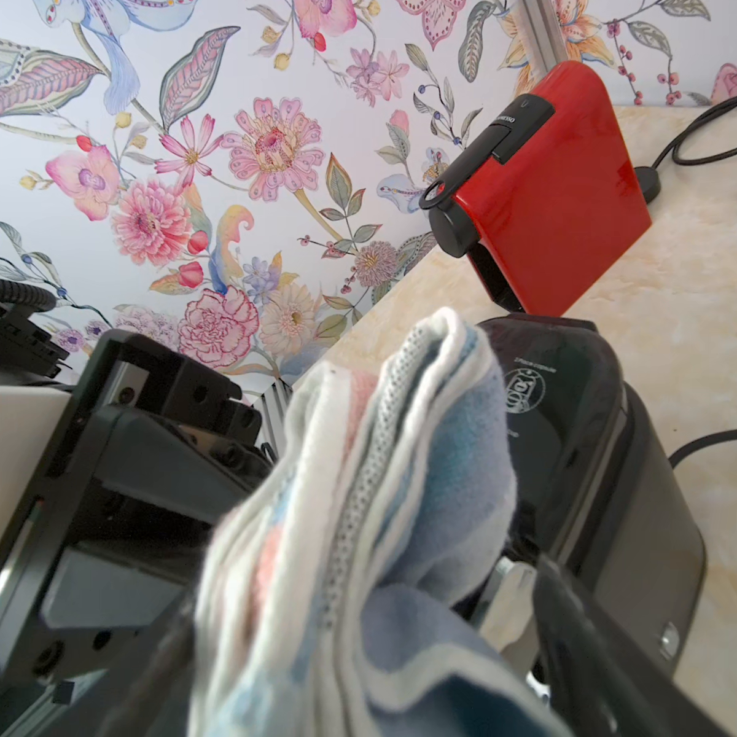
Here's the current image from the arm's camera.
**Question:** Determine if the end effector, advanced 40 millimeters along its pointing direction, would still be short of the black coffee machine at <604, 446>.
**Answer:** yes

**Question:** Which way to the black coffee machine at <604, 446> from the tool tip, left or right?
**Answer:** right

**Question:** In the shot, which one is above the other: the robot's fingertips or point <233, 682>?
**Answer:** the robot's fingertips

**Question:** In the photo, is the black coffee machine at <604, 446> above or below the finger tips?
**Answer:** above

